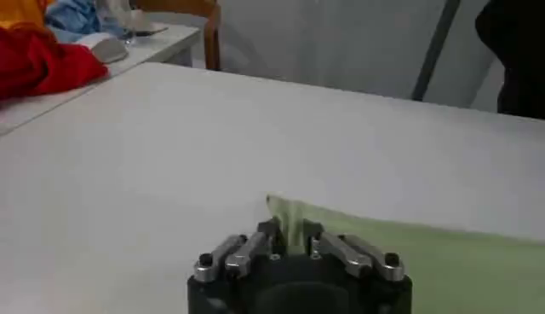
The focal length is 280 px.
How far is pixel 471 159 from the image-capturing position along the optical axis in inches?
13.07

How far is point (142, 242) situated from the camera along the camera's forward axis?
0.213 m

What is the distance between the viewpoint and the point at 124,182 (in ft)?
0.865

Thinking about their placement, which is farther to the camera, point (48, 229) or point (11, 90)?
point (11, 90)

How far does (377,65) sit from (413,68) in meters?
0.196

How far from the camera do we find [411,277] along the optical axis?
0.203m

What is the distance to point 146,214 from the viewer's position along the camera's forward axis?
0.235 metres

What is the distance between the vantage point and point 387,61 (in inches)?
62.36

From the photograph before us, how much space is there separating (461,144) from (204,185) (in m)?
0.321

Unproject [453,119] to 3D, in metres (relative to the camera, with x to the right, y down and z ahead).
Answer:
(0.266, -0.061, 0.413)

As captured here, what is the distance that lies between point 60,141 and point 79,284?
0.194 metres

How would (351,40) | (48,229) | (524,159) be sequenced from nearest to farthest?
(48,229) → (524,159) → (351,40)

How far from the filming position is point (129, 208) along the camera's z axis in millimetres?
239

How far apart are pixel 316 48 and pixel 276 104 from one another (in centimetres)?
136.1

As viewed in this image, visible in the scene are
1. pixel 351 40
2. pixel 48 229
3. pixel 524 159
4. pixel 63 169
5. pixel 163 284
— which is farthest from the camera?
pixel 351 40

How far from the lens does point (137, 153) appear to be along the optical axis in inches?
11.83

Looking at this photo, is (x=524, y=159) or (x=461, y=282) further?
(x=524, y=159)

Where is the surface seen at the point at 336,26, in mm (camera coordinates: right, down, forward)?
(349, -733, 1539)

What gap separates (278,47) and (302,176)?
5.055 ft

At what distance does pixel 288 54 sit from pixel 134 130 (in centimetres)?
149.0

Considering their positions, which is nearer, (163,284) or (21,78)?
(163,284)

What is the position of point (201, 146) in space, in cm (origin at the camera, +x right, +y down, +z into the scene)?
(-8.1, -1.6, 31.8)

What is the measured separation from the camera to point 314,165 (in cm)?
30.4
